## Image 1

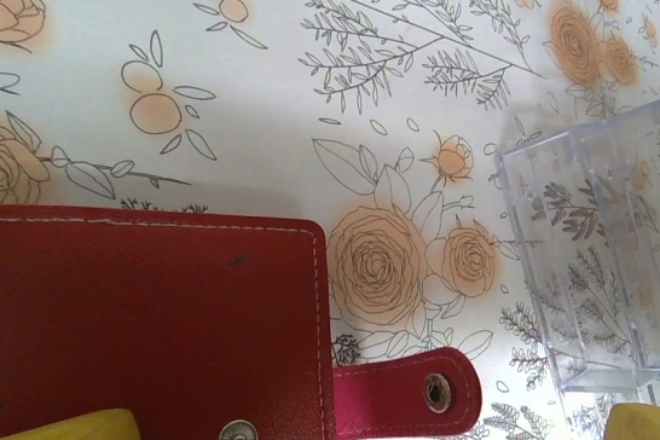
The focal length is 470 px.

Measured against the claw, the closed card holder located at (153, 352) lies left.
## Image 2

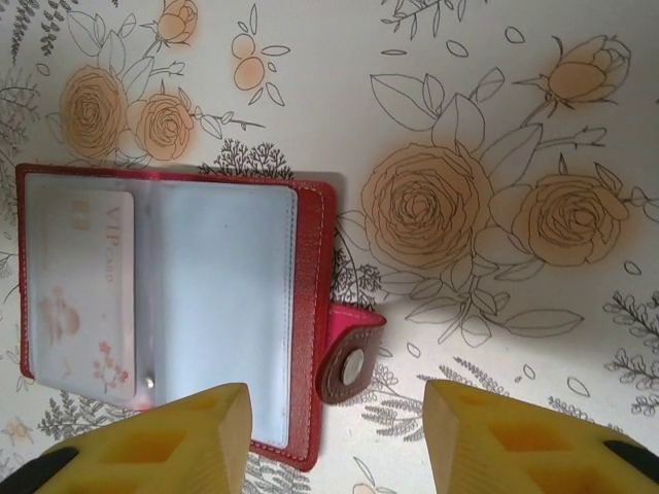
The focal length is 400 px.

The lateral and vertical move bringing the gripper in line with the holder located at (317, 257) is 0.2 inches left and 0.4 inches up.
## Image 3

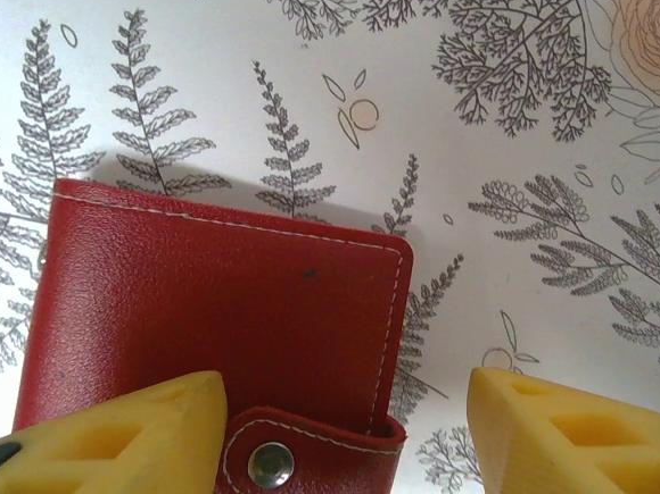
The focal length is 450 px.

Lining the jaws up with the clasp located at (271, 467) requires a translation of 0.6 inches left and 0.3 inches down.
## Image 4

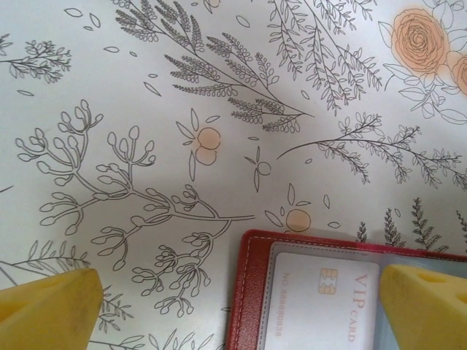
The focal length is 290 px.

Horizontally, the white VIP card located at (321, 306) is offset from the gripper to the right.
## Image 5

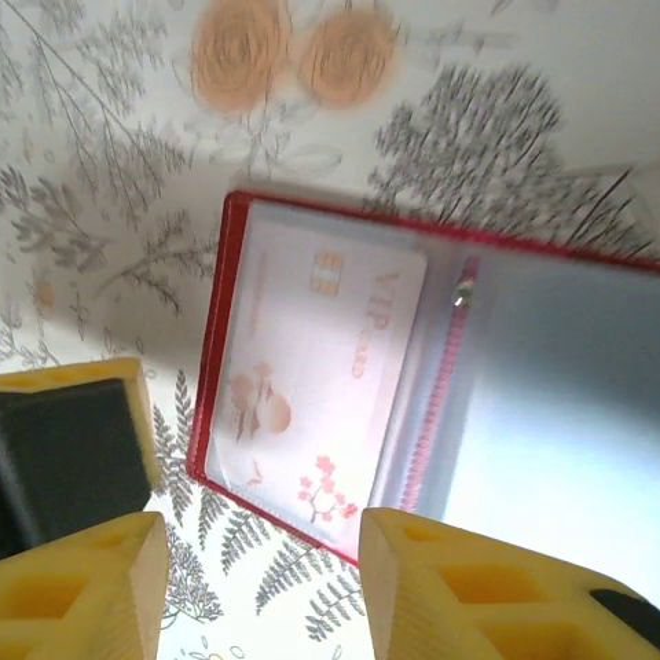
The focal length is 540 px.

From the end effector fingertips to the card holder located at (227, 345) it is 4.0 inches.
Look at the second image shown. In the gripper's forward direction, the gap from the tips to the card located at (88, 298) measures 3.5 inches.
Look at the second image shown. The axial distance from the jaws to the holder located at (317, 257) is 2.1 inches.
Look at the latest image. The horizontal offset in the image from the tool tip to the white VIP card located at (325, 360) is 0.8 inches right.
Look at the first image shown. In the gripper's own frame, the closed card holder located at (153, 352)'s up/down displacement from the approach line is 0.4 inches up.
